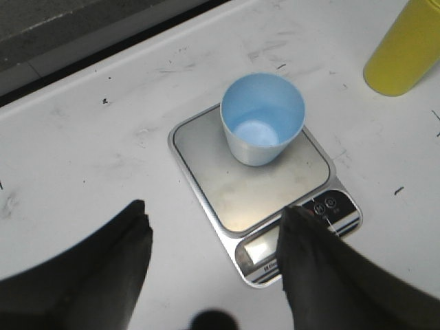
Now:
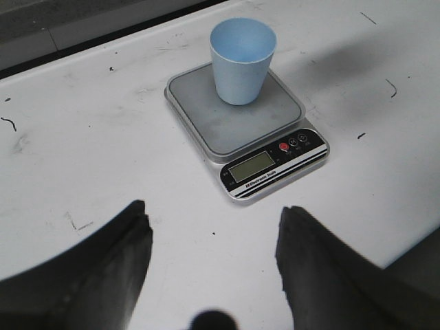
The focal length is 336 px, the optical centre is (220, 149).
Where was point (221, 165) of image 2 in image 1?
[236, 241]
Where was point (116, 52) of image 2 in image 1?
[109, 77]
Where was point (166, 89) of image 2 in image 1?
[170, 139]
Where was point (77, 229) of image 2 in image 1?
hidden
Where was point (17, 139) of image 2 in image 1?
[5, 200]
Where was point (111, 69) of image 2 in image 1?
[104, 101]
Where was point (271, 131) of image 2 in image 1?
[294, 200]
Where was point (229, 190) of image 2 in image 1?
[245, 274]
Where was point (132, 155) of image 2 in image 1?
hidden
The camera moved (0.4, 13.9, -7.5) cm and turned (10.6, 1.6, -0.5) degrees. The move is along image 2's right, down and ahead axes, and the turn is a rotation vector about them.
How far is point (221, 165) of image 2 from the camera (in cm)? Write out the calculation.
Match in image 1: (236, 241)
Lens distortion: small
Without the rotation = (236, 241) rotated by (-10.6, -1.6, 0.5) degrees = (226, 312)
Shift in y = 312 - 165 = 147 px
Pixels from centre = 312 - 149 = 163 px
Depth = (focal length * move down - pixels from centre * move ahead) / shift = (336 * 13.9 - 163 * (-7.5)) / 147 = (4670.4 - (-1222.5)) / 147 = 5892.9 / 147 = 40.1 cm
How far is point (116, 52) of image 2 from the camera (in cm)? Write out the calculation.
Match in image 1: (109, 77)
Lens distortion: small
Without the rotation = (109, 77) rotated by (-10.6, -1.6, 0.5) degrees = (101, 139)
Shift in y = 139 - 52 = 87 px
Pixels from centre = 139 - 149 = -10 px
Depth = (focal length * move down - pixels from centre * move ahead) / shift = (336 * 13.9 - (-10) * (-7.5)) / 87 = (4670.4 - 75) / 87 = 4595.4 / 87 = 52.8 cm
